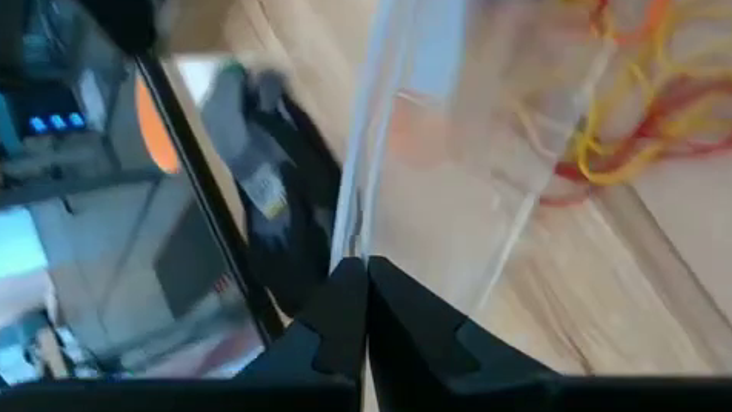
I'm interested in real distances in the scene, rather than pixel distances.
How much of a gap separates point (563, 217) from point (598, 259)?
0.081 ft

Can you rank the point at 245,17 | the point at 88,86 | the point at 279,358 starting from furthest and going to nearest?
1. the point at 88,86
2. the point at 245,17
3. the point at 279,358

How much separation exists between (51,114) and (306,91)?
3372 millimetres

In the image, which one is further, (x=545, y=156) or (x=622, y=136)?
(x=545, y=156)

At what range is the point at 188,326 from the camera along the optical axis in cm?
287.8

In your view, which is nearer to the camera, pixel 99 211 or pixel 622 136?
pixel 622 136

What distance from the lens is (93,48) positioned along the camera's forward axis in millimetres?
1914

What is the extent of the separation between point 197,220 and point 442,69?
236.7 cm

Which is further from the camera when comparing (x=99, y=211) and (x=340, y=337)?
(x=99, y=211)

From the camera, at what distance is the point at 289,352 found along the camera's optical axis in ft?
0.208

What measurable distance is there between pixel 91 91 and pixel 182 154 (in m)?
1.817

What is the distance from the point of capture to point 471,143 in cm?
27.4

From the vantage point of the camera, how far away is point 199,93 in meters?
0.492

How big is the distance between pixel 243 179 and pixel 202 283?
2330mm

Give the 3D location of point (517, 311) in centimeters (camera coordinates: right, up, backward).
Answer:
(8.3, -5.9, -28.6)

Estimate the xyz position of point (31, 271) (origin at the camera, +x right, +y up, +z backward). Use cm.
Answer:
(-278.1, -54.7, -389.8)

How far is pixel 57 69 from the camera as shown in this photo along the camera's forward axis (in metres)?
2.153

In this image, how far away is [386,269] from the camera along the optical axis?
0.319ft

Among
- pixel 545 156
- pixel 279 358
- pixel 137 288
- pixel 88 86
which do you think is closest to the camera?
pixel 279 358

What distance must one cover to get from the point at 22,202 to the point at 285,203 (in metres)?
1.854

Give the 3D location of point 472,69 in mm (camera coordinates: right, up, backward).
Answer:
(55, 71, -264)

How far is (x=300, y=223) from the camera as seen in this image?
0.383m

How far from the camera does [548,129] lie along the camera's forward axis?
0.811ft
